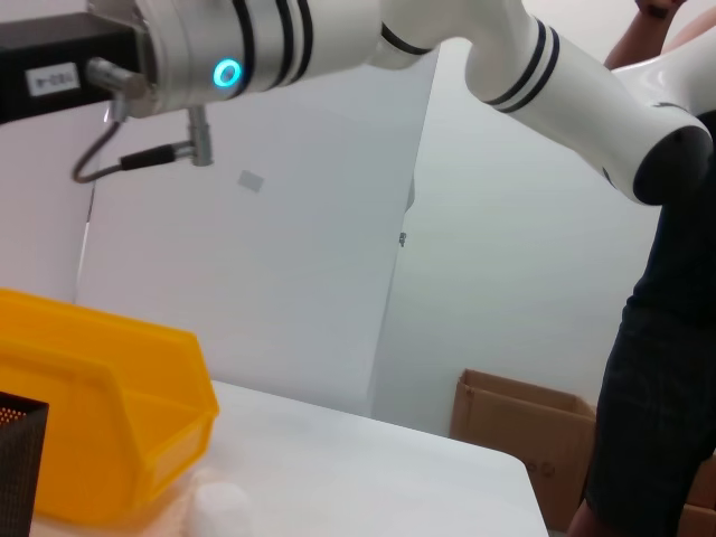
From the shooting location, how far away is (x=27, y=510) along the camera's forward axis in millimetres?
381

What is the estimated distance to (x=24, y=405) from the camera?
37.9 cm

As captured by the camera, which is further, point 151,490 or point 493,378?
point 493,378

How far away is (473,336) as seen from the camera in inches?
104.91

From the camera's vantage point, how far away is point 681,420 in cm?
113.3

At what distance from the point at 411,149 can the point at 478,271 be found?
1.841 metres

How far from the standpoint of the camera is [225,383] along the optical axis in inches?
34.55

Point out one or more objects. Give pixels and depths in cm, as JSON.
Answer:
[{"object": "person", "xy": [660, 337], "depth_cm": 114.0}, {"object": "cardboard box", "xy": [515, 437], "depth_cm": 238.3}, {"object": "paper ball", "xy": [218, 505], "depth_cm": 53.1}, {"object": "yellow bin", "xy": [102, 415], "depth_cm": 44.2}]

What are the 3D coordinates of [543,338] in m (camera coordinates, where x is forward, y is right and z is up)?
(2.659, 0.748, -0.260)

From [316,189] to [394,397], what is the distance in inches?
76.79

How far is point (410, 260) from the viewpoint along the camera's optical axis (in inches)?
104.21

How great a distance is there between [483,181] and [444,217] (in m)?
0.198

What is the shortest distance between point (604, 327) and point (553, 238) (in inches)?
15.66

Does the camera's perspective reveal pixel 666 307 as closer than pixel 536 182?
Yes

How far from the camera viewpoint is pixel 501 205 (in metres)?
2.601

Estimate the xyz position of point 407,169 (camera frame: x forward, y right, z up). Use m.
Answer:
(0.851, 0.071, 0.128)

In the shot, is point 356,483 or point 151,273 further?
point 151,273

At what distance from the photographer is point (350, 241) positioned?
33.96 inches
